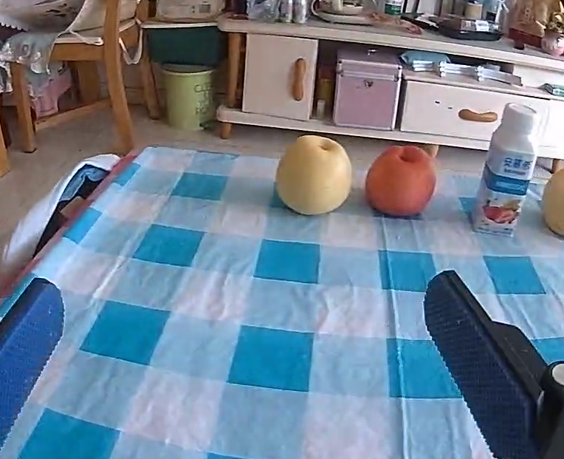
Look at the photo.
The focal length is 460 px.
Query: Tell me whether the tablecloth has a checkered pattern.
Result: Yes, the tablecloth has a checkered pattern.
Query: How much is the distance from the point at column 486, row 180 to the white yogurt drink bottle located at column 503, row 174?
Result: Roughly 2.3 centimetres.
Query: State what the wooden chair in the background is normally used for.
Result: It is normally used for sitting on.
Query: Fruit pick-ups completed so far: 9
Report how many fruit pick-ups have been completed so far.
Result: 9 pick-ups
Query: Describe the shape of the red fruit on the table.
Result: The red fruit is roughly round.
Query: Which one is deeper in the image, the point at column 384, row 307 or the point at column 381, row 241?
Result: The point at column 381, row 241.
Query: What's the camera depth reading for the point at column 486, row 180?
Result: Roughly 44.0 centimetres.
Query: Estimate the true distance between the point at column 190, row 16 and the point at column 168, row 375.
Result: Roughly 149.9 centimetres.
